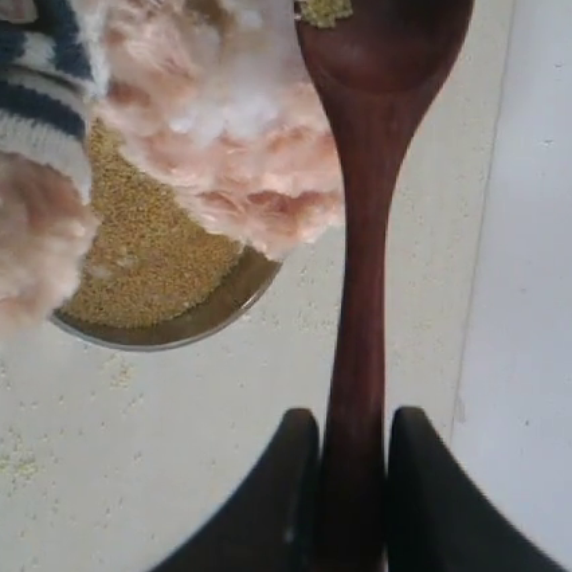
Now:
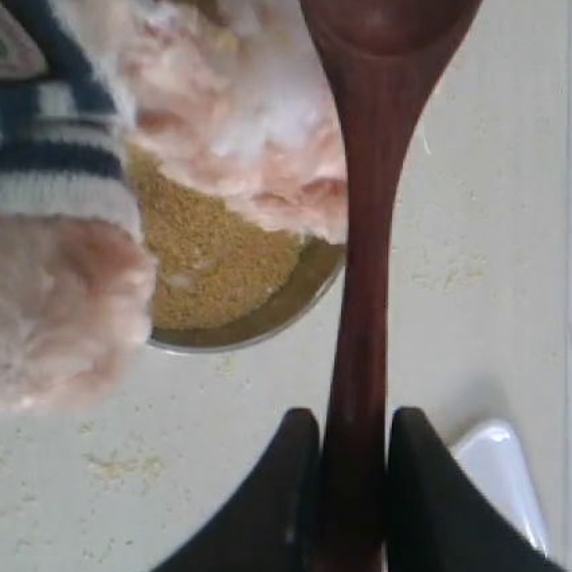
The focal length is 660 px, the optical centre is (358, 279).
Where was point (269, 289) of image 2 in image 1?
[185, 303]
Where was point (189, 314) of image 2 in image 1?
[102, 309]
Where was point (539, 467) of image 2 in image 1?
hidden
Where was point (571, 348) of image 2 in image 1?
[457, 421]
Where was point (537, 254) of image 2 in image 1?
[440, 325]
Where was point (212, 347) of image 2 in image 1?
[121, 343]
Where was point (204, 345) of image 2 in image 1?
[113, 341]
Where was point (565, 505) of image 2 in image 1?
out of view
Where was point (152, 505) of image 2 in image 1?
[15, 509]
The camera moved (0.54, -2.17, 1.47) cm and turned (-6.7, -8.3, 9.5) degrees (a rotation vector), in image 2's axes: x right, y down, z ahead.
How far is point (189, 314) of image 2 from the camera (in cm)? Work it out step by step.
Match in image 1: (102, 309)
Lens distortion: small
Corrected for the turn = (102, 309) rotated by (6.7, 8.3, -9.5) degrees = (209, 265)
Shift in y = 265 − 314 = -49 px
Pixels from centre = 265 − 279 = -14 px
Depth = (focal length × move down − pixels from centre × move ahead) ÷ shift = (660 × (-2.17) − (-14) × 1.47) ÷ (-49) = (-1432.2 − (-20.58)) ÷ (-49) = -1411.62 ÷ (-49) = 28.8 cm
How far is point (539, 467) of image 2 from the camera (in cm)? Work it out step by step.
Match in image 1: hidden, so can't triangulate
Depth by eye ≈ 51.7 cm
